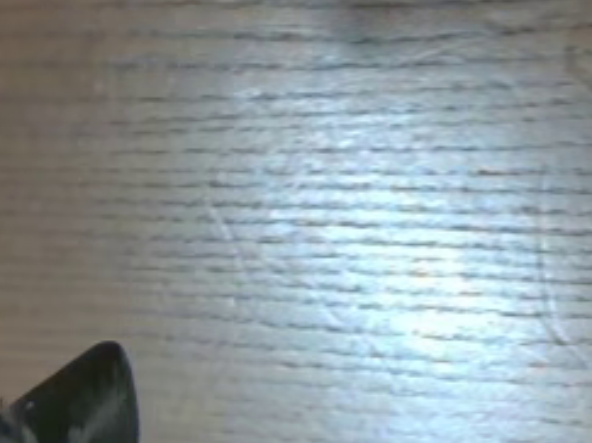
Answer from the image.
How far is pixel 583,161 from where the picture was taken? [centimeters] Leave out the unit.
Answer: 13.1
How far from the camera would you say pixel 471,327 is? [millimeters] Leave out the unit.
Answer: 155
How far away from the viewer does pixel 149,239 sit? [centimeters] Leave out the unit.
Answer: 16.6
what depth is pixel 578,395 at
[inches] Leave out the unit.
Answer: 6.2
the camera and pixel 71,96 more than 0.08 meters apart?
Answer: yep
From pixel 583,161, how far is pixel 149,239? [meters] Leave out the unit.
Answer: 0.087
